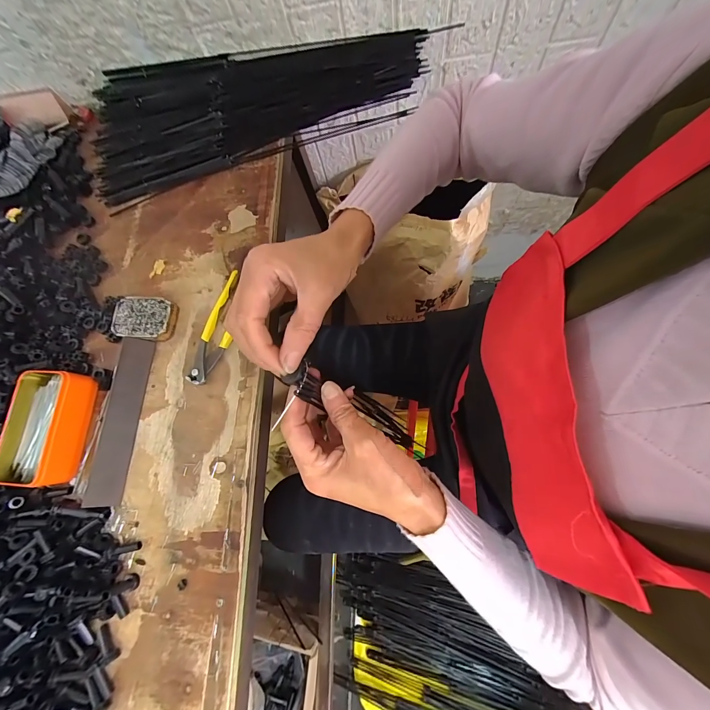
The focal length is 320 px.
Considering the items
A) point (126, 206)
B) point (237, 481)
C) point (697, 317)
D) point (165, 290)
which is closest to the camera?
point (697, 317)

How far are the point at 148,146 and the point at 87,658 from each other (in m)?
0.683

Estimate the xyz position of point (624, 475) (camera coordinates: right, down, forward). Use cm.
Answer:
(15.7, 7.0, 18.4)

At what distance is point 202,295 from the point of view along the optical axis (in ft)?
1.523

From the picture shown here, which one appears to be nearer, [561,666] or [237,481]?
[561,666]

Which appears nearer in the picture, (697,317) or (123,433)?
(697,317)

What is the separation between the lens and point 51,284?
48.3 cm

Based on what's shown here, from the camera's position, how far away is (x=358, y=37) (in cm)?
46.4

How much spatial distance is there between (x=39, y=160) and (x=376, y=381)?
672 mm

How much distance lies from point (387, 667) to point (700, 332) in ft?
3.814

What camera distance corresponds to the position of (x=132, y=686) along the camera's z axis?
1.140 ft

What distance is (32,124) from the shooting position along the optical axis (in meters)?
0.523

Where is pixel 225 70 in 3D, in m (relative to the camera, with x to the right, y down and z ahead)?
(-0.201, -0.442, 0.489)

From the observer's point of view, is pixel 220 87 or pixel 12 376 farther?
pixel 220 87

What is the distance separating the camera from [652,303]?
0.180 m

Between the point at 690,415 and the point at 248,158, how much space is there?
59.1cm

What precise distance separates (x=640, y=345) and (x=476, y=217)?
1.637 ft

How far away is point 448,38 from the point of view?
1.542ft

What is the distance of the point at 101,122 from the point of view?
1.729 feet

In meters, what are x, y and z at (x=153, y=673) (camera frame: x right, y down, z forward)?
(-0.222, 0.351, 0.347)

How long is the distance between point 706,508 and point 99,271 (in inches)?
27.21

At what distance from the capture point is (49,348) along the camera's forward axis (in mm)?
453

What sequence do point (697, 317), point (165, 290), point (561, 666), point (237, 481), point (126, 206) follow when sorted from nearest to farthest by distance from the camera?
point (697, 317)
point (561, 666)
point (237, 481)
point (165, 290)
point (126, 206)
